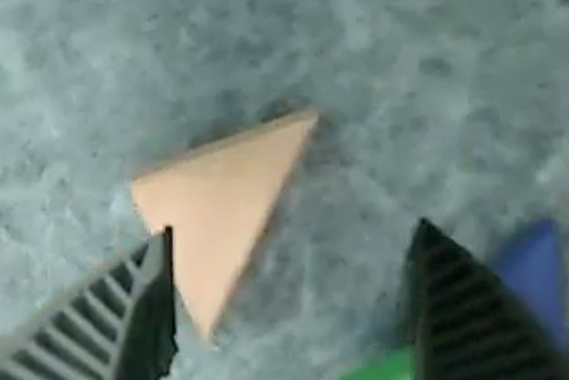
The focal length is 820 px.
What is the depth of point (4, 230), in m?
0.154
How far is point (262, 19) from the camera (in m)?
0.143
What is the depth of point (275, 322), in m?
0.158
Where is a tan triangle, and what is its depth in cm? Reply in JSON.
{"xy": [222, 204], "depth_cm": 14.5}
